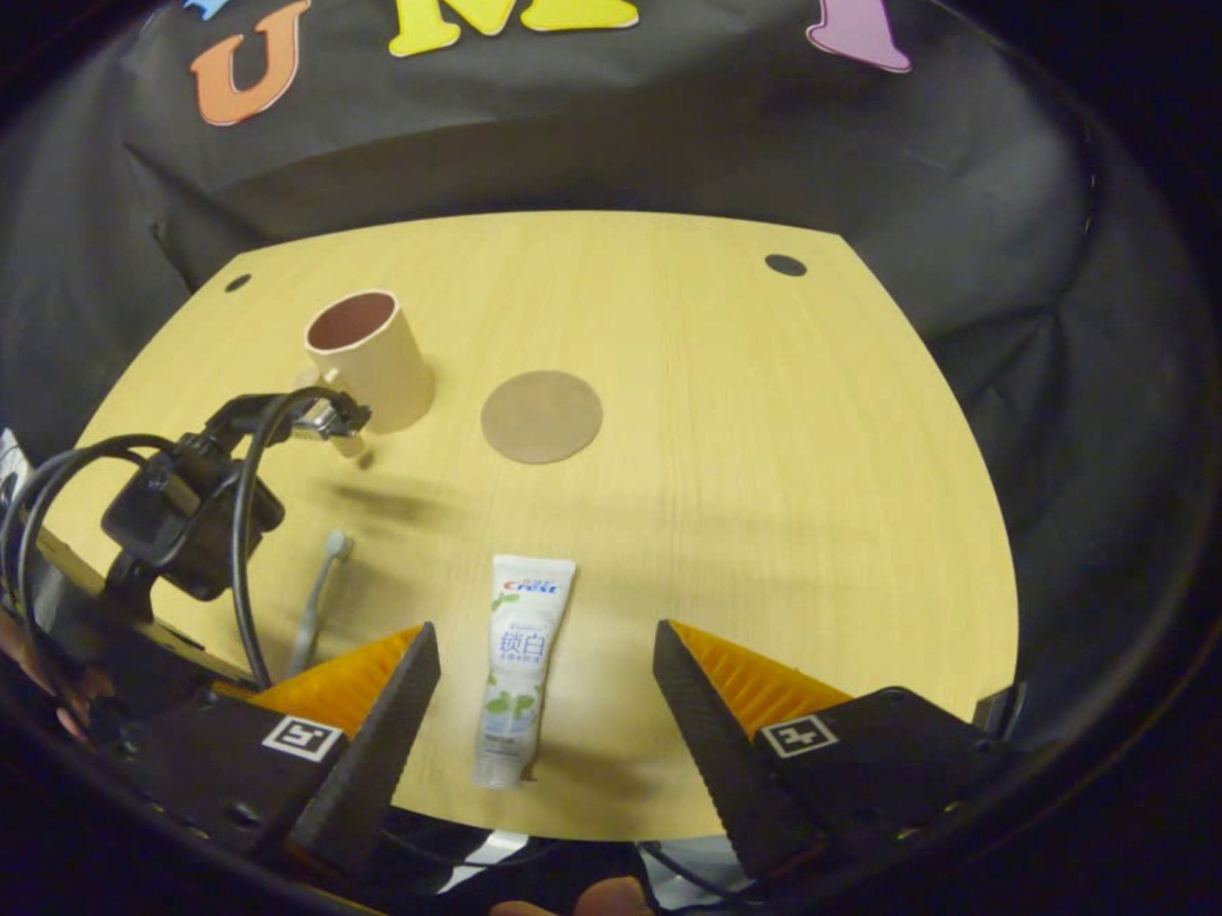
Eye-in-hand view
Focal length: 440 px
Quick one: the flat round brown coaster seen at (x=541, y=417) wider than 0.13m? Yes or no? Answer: no
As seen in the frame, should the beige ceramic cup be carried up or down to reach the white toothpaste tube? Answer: down
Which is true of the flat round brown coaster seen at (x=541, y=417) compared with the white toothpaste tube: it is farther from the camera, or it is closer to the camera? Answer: farther
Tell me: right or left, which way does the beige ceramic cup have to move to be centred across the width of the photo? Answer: right
